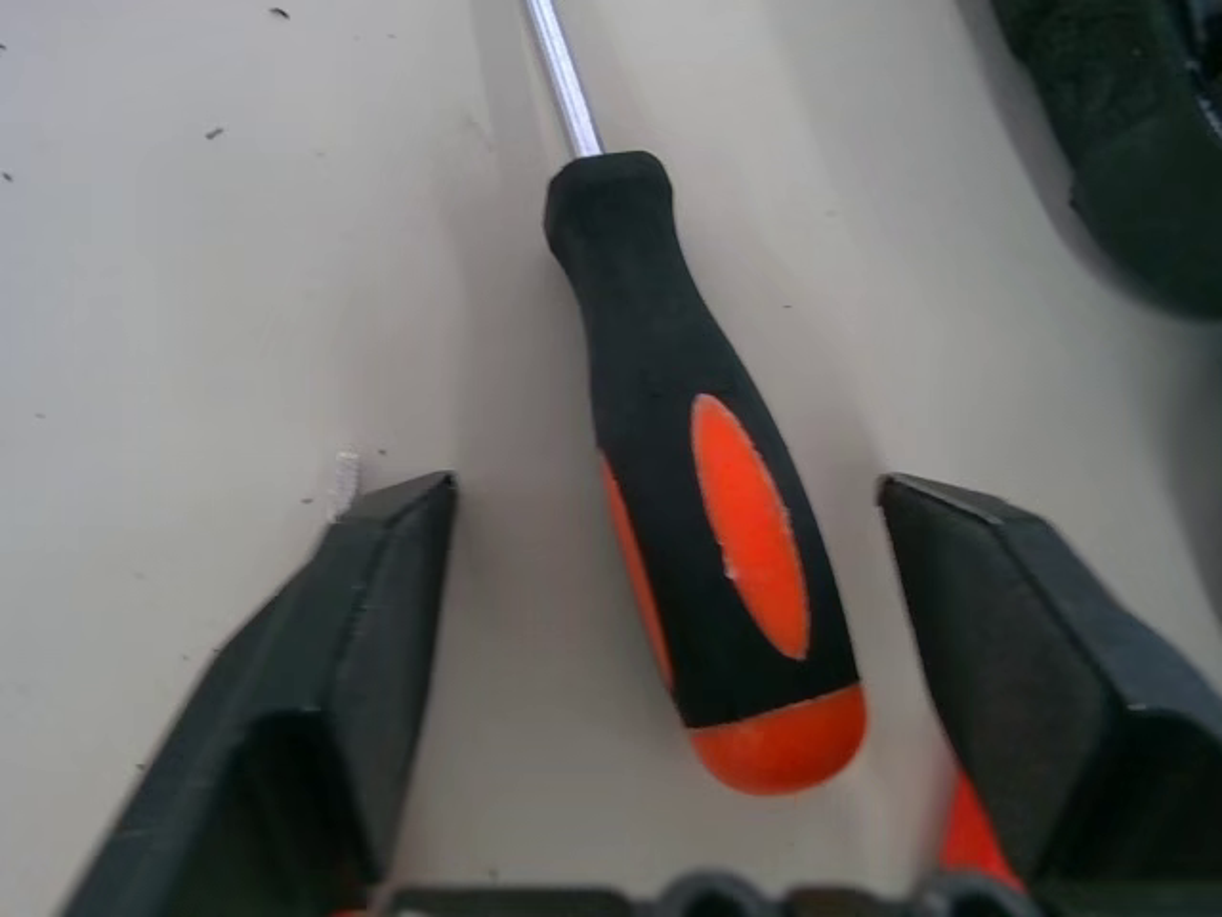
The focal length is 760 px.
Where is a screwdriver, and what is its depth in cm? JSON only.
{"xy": [736, 593], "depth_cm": 8.6}
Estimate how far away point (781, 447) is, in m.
0.092
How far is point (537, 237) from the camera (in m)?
0.116
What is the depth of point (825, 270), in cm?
12.0
